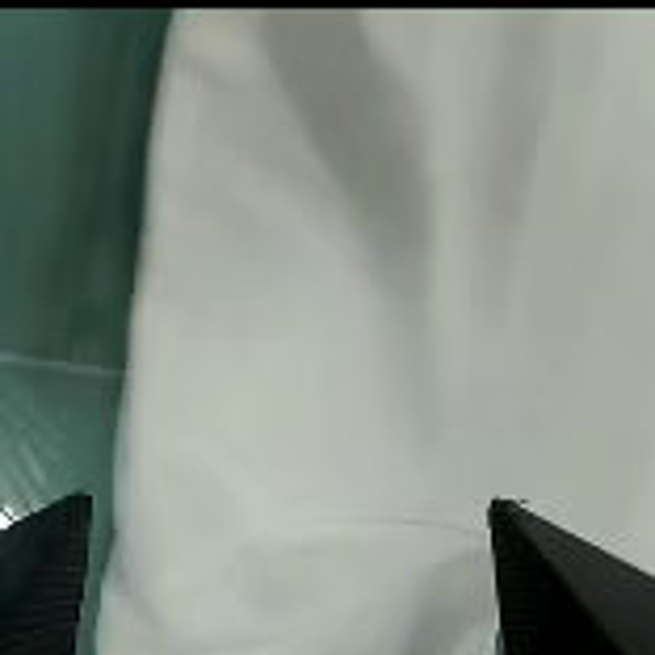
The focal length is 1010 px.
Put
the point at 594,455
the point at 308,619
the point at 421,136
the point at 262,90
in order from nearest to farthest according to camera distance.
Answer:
1. the point at 262,90
2. the point at 421,136
3. the point at 308,619
4. the point at 594,455

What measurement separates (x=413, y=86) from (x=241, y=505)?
0.115m

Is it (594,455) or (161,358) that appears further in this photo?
(594,455)

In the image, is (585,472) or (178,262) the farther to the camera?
(585,472)

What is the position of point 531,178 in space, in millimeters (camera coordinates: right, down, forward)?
(59, -44, 299)

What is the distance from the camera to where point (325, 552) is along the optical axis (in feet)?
0.993

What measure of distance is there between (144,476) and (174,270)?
5.2 centimetres

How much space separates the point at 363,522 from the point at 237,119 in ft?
0.486

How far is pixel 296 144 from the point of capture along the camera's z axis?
22.4 centimetres

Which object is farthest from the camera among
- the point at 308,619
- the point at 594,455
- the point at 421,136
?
the point at 594,455

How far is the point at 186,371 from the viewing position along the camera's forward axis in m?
0.229

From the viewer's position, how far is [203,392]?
23.6 cm

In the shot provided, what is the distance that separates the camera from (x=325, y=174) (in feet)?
0.770

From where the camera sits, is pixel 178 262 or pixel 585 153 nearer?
pixel 178 262

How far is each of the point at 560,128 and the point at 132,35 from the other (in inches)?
6.08

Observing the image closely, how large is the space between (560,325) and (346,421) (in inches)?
4.08

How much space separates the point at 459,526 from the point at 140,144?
0.213 m

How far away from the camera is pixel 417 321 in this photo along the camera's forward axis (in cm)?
28.7

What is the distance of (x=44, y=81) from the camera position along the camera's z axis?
0.177 m

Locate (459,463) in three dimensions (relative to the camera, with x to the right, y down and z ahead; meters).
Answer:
(0.045, 0.046, 0.340)

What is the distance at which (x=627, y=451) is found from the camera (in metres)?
0.445

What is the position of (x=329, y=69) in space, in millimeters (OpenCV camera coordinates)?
(0, -56, 222)

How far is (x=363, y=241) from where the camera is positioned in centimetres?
25.5
